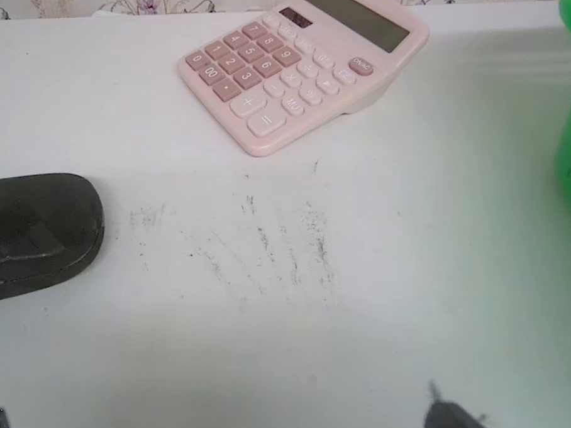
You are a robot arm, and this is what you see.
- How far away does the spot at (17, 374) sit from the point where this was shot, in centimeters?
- 17.8 cm.
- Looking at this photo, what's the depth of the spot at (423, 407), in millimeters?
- 186 mm.
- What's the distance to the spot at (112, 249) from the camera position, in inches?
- 8.6 in.
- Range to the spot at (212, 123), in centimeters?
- 28.5 cm.
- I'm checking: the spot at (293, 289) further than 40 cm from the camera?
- No.
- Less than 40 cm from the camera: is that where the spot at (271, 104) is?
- Yes.
